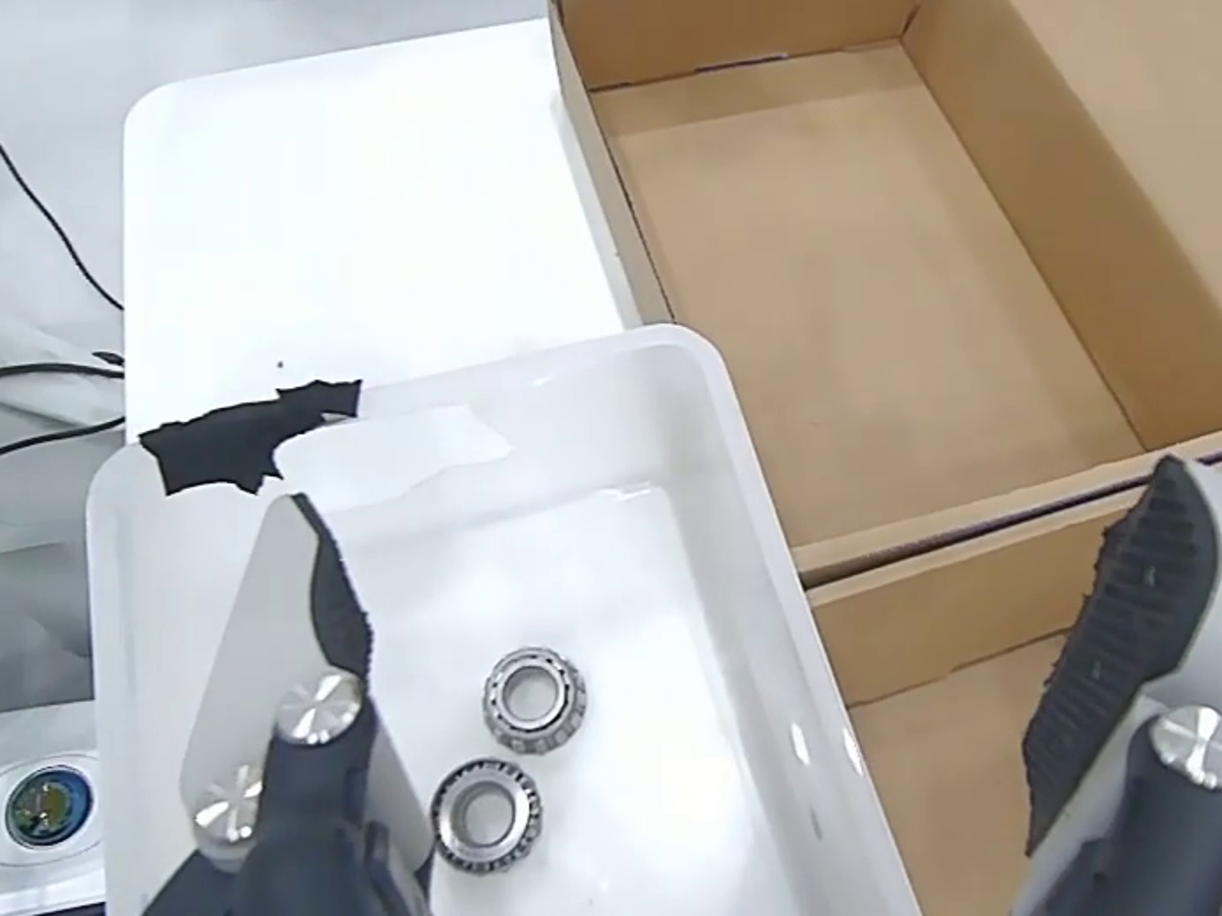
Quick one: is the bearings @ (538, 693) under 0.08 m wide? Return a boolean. true
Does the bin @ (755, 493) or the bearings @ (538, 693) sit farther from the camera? the bearings
